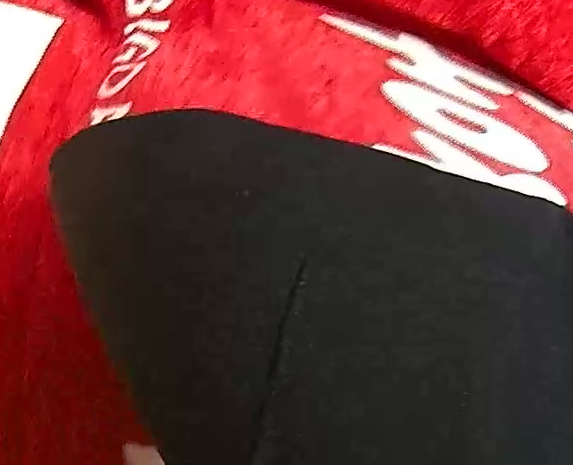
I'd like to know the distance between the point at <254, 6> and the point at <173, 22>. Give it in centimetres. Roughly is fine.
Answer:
About 7 centimetres apart.
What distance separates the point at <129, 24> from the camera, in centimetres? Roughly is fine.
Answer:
35 centimetres, roughly.
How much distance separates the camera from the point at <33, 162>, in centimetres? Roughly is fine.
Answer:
24 centimetres or so.
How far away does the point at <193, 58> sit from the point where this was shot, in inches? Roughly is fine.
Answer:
I'd estimate 13 inches.
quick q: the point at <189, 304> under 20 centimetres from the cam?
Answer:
yep
